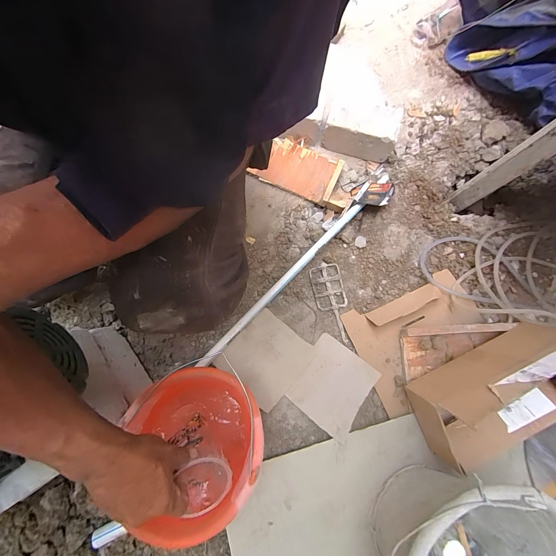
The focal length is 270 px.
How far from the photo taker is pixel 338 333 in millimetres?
660

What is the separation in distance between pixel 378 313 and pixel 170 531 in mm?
549

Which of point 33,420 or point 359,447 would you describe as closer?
point 33,420

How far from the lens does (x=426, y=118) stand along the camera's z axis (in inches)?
33.75

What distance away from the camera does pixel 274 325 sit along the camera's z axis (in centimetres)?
65.2

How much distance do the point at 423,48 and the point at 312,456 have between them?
4.085 ft

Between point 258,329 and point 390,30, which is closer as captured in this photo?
point 258,329

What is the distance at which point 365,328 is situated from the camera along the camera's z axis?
0.652 meters

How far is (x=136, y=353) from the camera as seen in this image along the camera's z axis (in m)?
0.615

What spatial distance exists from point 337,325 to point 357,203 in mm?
338

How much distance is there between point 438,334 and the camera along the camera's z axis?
0.604m

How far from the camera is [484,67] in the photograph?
79.8 cm

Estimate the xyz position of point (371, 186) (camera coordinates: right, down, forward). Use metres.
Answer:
(0.260, -0.253, 0.762)

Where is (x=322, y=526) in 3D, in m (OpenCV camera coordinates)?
(0.083, 0.471, 0.520)

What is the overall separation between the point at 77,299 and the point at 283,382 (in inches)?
20.36

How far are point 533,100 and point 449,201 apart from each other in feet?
1.269

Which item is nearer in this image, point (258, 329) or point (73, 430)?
point (73, 430)

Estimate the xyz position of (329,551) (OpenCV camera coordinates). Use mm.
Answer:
(95, 506, 508)

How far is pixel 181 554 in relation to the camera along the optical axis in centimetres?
56.3

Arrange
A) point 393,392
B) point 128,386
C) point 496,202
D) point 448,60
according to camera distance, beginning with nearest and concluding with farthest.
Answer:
point 128,386
point 393,392
point 496,202
point 448,60

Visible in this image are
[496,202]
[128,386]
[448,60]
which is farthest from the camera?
[448,60]

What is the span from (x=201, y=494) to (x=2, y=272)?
40.6cm

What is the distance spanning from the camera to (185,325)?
11.34 inches
